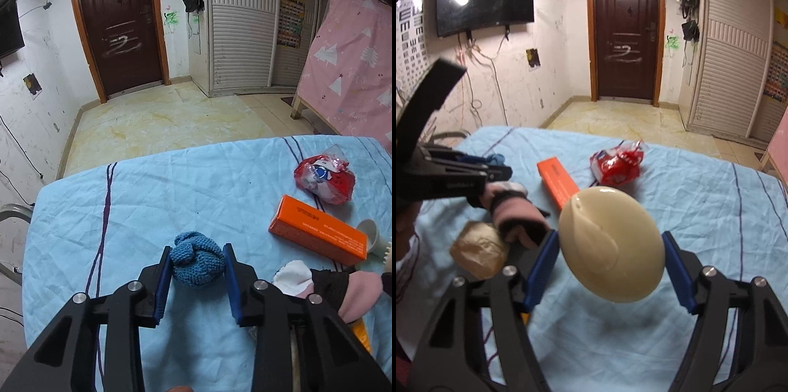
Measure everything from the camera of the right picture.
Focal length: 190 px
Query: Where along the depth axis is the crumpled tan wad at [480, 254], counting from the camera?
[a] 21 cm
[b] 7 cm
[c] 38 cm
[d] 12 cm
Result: d
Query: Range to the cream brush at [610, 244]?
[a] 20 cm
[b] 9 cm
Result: b
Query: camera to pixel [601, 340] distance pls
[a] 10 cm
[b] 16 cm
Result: a
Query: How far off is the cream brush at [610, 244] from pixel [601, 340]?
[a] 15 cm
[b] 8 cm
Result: b
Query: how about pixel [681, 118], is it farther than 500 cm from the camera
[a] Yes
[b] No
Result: b
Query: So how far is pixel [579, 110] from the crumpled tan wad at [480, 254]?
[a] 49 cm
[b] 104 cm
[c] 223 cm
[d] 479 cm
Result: c
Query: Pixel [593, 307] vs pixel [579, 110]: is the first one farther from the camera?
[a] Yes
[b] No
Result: b
